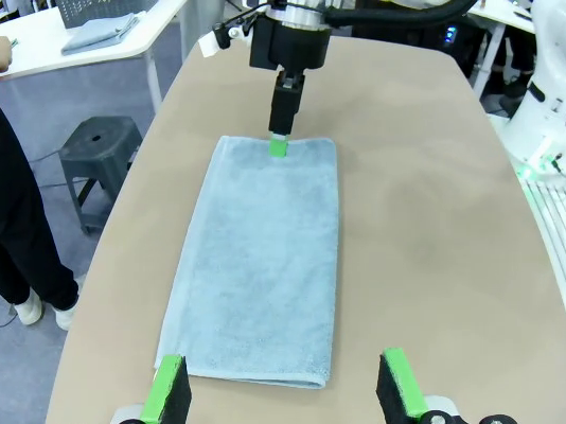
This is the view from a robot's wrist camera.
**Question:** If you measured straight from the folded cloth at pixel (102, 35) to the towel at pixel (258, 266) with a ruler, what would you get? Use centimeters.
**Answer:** 76.6cm.

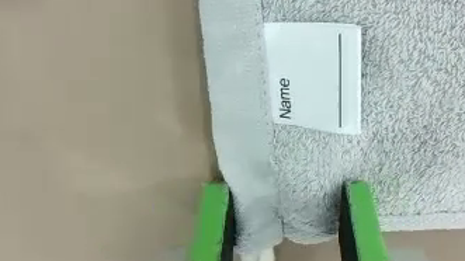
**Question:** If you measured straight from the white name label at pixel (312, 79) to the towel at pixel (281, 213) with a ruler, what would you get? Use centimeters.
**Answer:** 4.7cm.

